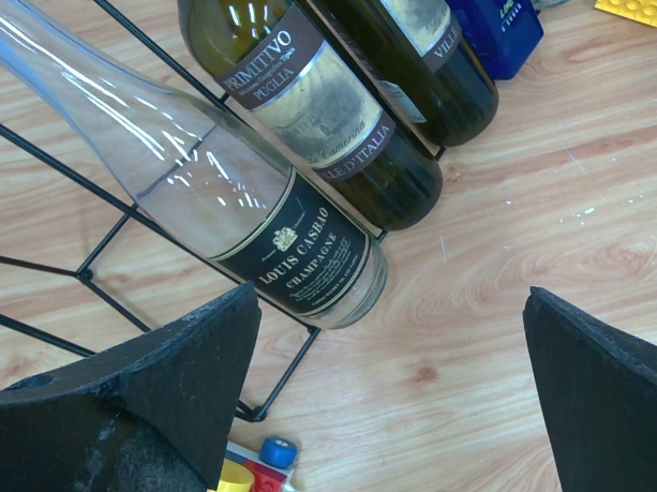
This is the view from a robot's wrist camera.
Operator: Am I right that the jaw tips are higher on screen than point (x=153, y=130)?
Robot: No.
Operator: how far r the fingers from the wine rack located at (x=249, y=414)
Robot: Around 266mm, I'd say.
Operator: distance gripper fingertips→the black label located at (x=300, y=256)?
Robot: Something like 149mm.
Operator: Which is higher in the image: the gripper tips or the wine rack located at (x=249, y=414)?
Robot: The gripper tips are higher in the image.
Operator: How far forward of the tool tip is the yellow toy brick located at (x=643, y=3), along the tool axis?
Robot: Approx. 352mm.
